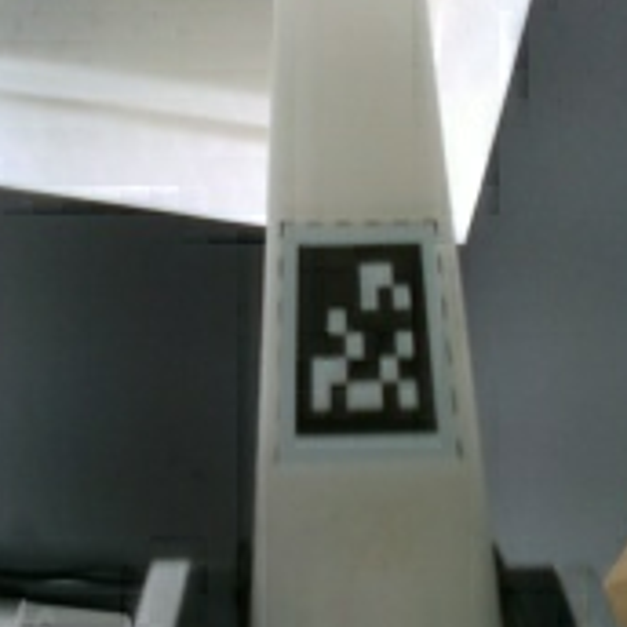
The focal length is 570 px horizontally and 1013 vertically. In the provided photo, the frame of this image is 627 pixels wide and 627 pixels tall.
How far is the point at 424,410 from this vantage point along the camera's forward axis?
0.260 feet

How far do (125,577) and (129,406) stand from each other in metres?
0.123

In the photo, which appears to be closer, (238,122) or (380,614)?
(380,614)

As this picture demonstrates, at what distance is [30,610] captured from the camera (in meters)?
0.404

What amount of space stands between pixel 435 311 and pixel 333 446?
19mm

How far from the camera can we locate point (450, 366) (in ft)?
0.266

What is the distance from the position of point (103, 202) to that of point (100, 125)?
6.2cm

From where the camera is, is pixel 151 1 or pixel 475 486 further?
pixel 151 1

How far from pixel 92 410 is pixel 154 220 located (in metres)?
0.094

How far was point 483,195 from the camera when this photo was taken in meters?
0.213

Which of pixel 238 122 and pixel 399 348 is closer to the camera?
pixel 399 348

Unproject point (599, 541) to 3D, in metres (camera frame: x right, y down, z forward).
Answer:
(0.170, 0.076, 0.340)

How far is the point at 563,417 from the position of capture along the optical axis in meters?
0.280

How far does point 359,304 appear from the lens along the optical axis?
0.084 meters

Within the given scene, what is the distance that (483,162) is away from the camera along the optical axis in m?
0.163

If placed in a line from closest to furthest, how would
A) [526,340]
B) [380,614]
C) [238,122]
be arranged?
[380,614]
[238,122]
[526,340]

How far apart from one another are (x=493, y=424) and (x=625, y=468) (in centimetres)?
7.6

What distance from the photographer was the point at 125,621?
410mm

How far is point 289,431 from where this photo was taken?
0.078 metres

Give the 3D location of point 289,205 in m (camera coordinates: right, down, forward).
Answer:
(-0.004, -0.009, 0.090)

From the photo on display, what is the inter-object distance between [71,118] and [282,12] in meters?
0.087

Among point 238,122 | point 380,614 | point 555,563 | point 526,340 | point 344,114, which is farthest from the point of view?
point 555,563

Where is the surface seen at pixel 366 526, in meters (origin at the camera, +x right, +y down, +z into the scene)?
(0.007, 0.016, 0.075)
